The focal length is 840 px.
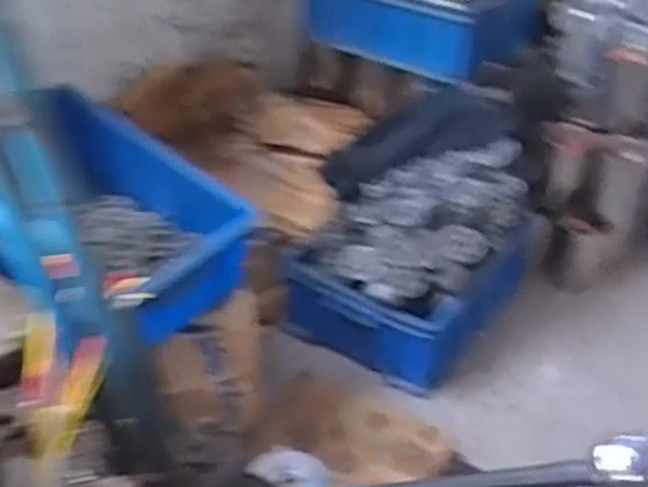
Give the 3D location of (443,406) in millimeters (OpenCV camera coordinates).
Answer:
(187, 256, 1319)

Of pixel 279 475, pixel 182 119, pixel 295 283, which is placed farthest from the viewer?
pixel 182 119

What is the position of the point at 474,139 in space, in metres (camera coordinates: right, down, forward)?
(0.231, -0.159, 1.306)

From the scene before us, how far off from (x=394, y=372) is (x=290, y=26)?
2.546ft

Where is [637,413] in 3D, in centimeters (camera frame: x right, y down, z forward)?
(50.9, 27.7, 137.6)

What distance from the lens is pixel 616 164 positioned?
1.557m

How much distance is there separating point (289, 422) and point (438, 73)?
2.370 ft

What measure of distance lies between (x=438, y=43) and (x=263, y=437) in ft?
2.645

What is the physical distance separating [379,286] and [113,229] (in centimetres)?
40.3

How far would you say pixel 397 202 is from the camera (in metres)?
1.270

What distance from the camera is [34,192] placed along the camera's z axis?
1210mm

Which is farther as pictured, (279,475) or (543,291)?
(543,291)

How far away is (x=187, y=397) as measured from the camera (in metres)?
1.151

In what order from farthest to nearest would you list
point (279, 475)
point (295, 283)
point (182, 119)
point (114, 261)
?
point (182, 119) > point (295, 283) > point (114, 261) > point (279, 475)

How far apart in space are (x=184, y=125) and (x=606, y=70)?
80.6 centimetres

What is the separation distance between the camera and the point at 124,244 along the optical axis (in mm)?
1157

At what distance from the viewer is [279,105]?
166.9cm

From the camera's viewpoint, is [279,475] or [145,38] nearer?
[279,475]

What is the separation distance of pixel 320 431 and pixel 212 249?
1.357ft

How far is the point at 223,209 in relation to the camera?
1205mm

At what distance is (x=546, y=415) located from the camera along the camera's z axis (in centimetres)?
140.2

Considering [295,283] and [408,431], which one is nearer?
[408,431]

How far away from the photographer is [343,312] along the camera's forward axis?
1354 millimetres
